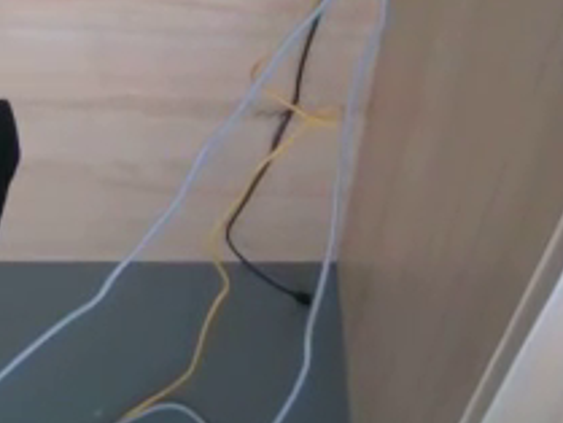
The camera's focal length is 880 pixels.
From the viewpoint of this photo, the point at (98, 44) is 101.8 centimetres away.
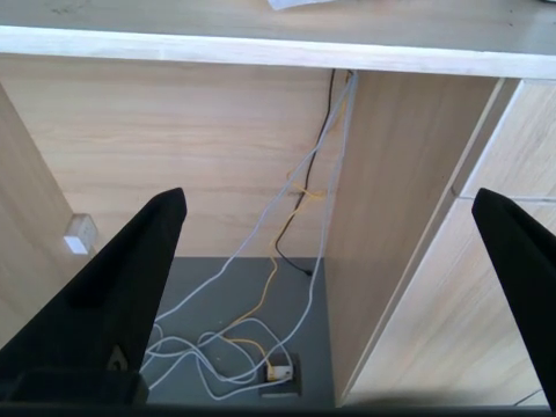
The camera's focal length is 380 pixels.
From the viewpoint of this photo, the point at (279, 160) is 102.5 centimetres away.
